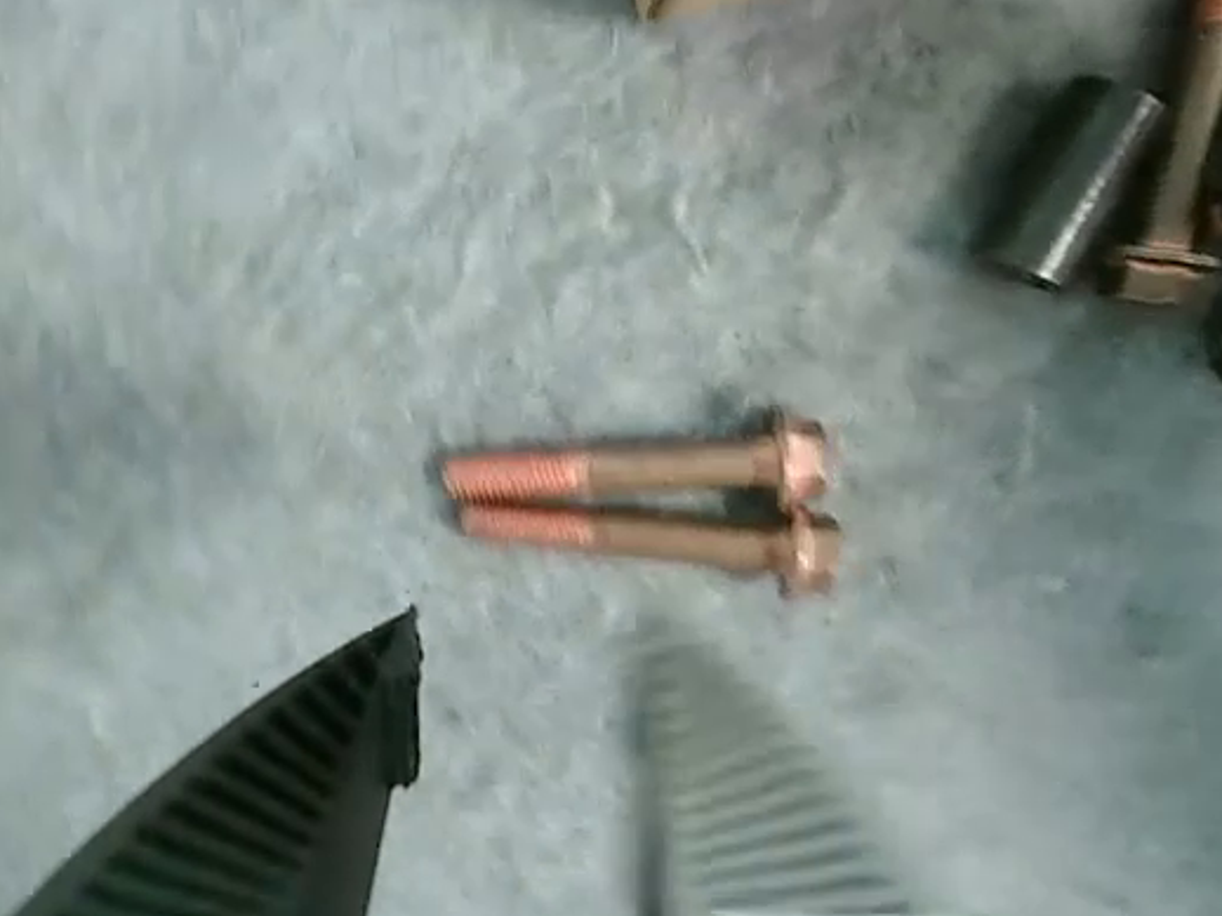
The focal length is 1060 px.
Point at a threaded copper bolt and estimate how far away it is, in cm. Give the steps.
Pixel: (785, 458)
Edge pixels: (446, 463), (825, 463)
Size in the image = 825 - 446 = 379 px
Real size ≈ 7.5 cm
Distance = focal length × real size / size in the image = 1060 × 7.5 / 379 = 21.0 cm
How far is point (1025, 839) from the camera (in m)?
0.229
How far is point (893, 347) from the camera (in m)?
0.206
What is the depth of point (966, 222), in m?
0.198
